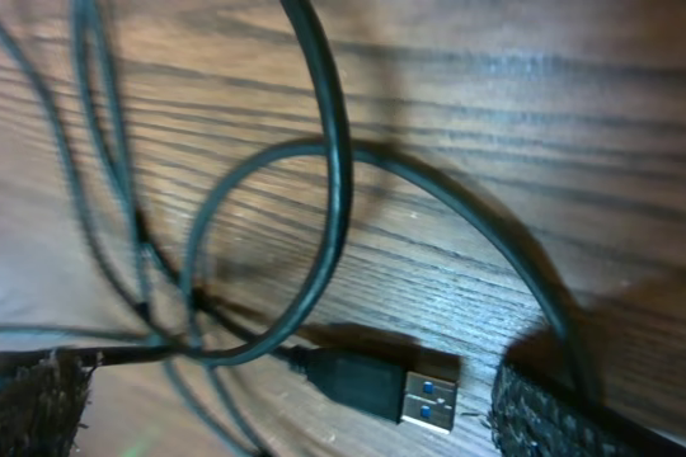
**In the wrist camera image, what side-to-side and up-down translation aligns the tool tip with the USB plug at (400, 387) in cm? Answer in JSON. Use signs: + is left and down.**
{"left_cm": -3, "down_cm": 1}

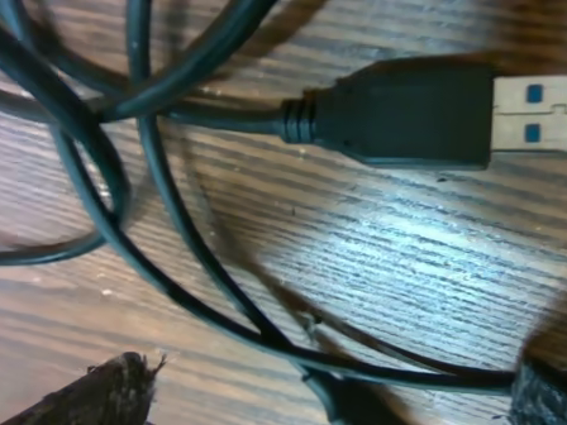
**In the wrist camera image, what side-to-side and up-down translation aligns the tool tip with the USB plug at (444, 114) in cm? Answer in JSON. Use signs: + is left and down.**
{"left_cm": -2, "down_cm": -6}

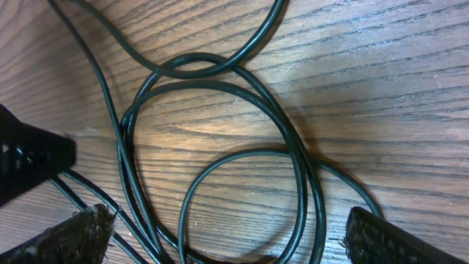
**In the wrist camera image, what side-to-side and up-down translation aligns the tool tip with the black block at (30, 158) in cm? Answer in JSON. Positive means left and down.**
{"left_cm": 10, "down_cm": -1}

